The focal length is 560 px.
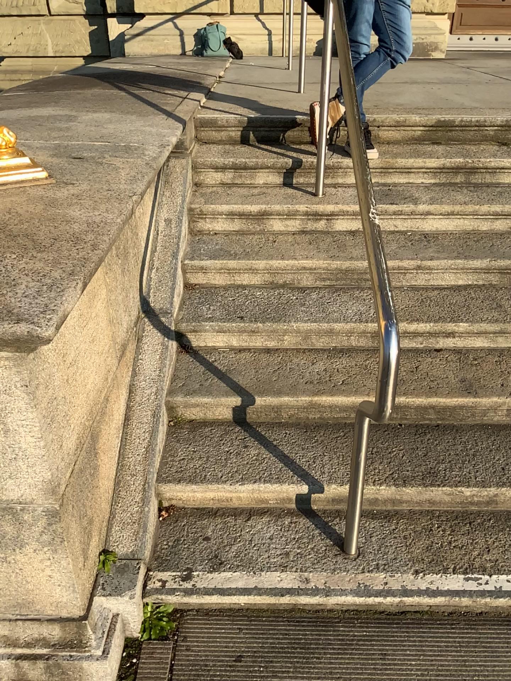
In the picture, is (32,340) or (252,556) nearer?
(32,340)

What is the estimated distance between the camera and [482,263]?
245 centimetres

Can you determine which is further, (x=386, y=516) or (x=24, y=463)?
(x=386, y=516)

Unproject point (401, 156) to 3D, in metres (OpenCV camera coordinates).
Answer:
(0.78, -0.93, 2.99)

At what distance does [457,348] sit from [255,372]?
806 millimetres

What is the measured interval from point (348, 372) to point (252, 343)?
0.39 metres

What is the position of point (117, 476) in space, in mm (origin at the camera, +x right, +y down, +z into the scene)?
(-436, 455, 1792)

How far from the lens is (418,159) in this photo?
9.69 feet

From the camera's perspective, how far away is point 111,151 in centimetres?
204

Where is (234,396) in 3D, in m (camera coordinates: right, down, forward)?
(-0.07, 0.23, 2.09)

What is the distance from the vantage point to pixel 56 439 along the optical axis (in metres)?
1.26

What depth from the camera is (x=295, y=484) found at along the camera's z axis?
190 cm

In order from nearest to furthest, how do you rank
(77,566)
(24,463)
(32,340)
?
(32,340) < (24,463) < (77,566)

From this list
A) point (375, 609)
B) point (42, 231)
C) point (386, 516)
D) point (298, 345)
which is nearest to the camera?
point (42, 231)

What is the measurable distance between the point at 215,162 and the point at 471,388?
5.69 ft

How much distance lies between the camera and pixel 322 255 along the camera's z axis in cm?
255

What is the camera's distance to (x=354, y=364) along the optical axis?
2.22 m

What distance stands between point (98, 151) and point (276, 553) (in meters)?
1.51

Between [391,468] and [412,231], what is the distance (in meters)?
1.18

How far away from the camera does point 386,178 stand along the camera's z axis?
283 cm

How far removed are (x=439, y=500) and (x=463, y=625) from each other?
1.22ft

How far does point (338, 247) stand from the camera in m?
2.60

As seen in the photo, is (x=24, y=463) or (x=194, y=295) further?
(x=194, y=295)
